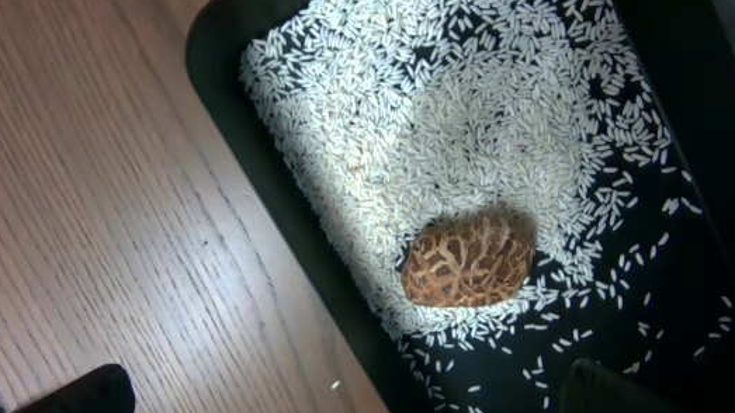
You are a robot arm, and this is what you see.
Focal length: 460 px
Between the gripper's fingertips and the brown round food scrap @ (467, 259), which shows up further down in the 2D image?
the gripper's fingertips
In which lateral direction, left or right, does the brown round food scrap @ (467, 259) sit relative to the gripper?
right
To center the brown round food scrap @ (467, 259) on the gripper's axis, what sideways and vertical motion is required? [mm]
55 right and 33 down
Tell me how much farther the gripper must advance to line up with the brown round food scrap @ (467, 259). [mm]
109
